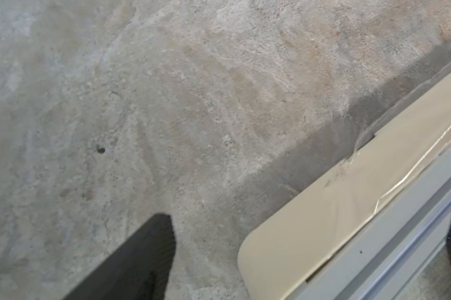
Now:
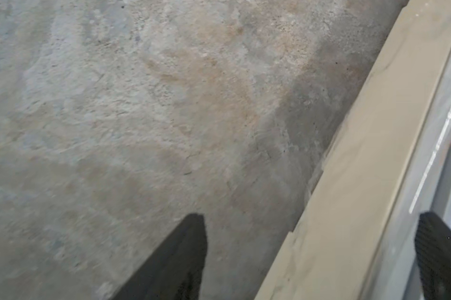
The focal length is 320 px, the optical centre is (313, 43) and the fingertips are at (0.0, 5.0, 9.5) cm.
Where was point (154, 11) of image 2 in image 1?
[291, 2]
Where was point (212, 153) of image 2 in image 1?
[300, 97]
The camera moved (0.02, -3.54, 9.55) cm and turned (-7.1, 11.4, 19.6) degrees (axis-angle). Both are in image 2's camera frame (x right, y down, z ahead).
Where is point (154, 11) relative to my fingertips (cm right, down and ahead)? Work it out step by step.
Match in image 1: (291, 2)
Lens distortion: small
Without the rotation = (291, 2) rotated by (7.1, -11.4, -19.6) degrees = (205, -19)
Disparity in x = 205 - 154 = 51 px
Pixels from centre = 205 - 313 = -108 px
Depth = (focal length * move right - pixels from centre * move ahead) / disparity = (320 * 0.02 - (-108) * 9.55) / 51 = (6.4 - (-1031.4)) / 51 = 1037.8 / 51 = 20.3 cm
Right of the camera ~ -10.2 cm
Down from the camera ~ -1.9 cm
Offset = (right, down, depth) - fingertips = (-10.2, -1.9, 20.3) - (0.0, 5.0, 9.5) = (-10.2, -6.9, 10.8) cm
Is that point where the fingertips would close? no
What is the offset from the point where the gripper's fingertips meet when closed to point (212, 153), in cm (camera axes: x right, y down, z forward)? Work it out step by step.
Match in image 1: (300, 97)
Lens distortion: small
Without the rotation = (300, 97) rotated by (7.1, -11.4, -19.6) degrees = (249, 70)
Disparity in y = 70 - 153 = -83 px
Pixels from centre = 70 - 43 = 27 px
Depth = (focal length * move down - pixels from centre * move ahead) / disparity = (320 * (-3.54) - 27 * 9.55) / (-83) = (-1132.8 - 257.85) / (-83) = -1390.65 / (-83) = 16.8 cm
Right of the camera ~ -5.3 cm
Down from the camera ~ 5.4 cm
Offset = (right, down, depth) - fingertips = (-5.3, 5.4, 16.8) - (0.0, 5.0, 9.5) = (-5.3, 0.4, 7.3) cm
Is that point where the fingertips would close? no
